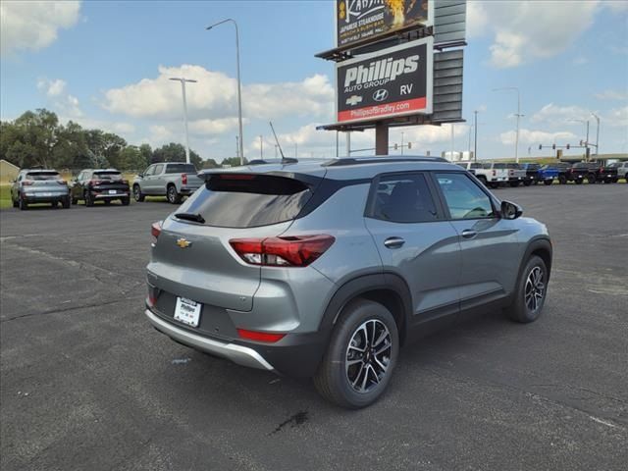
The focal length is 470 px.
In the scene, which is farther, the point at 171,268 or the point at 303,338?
the point at 171,268

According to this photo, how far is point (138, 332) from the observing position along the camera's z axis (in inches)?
191

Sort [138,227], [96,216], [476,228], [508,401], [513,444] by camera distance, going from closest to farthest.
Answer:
[513,444] < [508,401] < [476,228] < [138,227] < [96,216]

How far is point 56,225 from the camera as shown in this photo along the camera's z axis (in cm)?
1479

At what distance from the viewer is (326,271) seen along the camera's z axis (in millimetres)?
2891

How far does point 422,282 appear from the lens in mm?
3525

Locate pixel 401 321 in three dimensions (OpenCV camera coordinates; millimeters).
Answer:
(649, 634, 3490)

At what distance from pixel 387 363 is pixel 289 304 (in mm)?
1039

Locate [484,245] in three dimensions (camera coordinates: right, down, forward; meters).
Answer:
(1.50, 0.09, 4.16)

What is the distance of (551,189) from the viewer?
3116 cm

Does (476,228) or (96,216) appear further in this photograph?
(96,216)

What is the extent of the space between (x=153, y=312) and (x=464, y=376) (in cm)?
246

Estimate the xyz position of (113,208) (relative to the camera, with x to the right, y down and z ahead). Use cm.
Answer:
(-911, -122, 2145)

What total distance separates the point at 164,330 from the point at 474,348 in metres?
2.66

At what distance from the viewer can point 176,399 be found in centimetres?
344

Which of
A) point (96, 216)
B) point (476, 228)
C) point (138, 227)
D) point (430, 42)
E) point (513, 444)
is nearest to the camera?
point (513, 444)

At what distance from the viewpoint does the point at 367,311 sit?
3.18m

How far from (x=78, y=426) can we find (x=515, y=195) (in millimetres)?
26296

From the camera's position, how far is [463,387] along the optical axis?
3496 mm

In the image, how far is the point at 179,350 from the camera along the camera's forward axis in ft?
14.2

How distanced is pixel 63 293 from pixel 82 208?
17.1m

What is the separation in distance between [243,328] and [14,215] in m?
19.5

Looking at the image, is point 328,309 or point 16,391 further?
point 16,391
